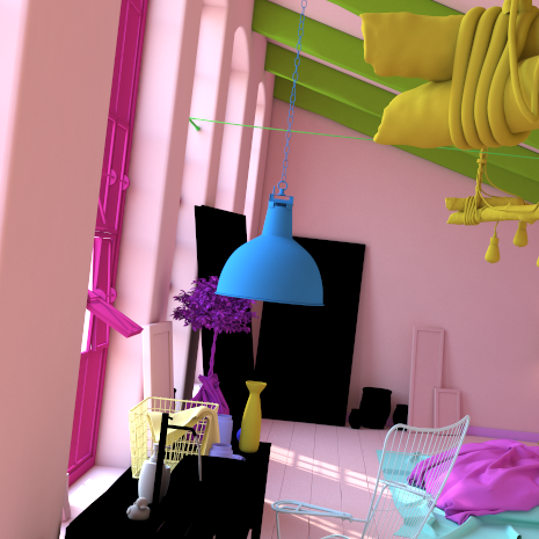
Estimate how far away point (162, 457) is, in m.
4.228
